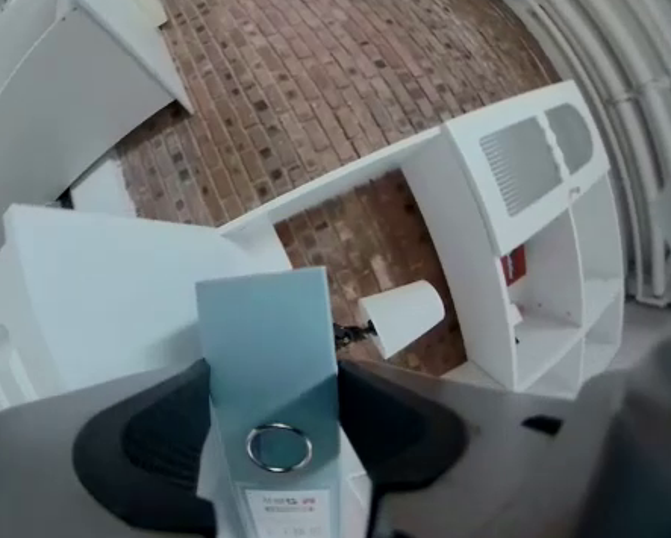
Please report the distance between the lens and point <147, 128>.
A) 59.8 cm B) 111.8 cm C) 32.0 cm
A
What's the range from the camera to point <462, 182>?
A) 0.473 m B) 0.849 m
A
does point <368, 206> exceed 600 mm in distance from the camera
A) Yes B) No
A
